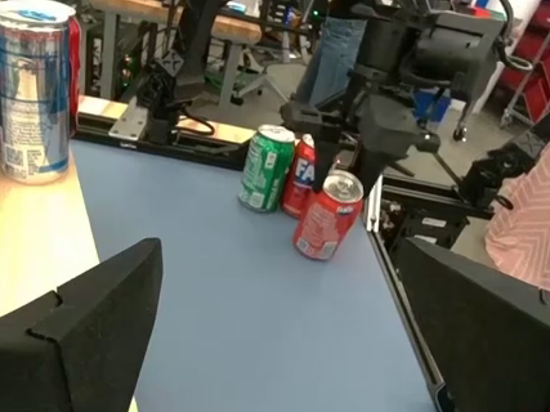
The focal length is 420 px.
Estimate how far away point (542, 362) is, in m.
0.062
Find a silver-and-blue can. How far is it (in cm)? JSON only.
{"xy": [28, 19], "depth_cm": 27.8}
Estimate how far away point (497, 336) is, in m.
0.072
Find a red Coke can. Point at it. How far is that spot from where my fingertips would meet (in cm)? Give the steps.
Where the fingertips would meet: at (282, 257), depth: about 11.0 cm
Red Coke can: at (330, 216), depth: about 53.5 cm
Forward = object depth - fingertip depth = 53.5 - 11.0 = 42.5 cm
Right of the fingertips: about 10.1 cm
Down from the fingertips: about 2.2 cm
Distance = sqrt(forward^2 + right^2 + down^2) = sqrt(42.5^2 + 10.1^2 + 2.2^2) = 43.7 cm
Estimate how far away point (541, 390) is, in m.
0.063
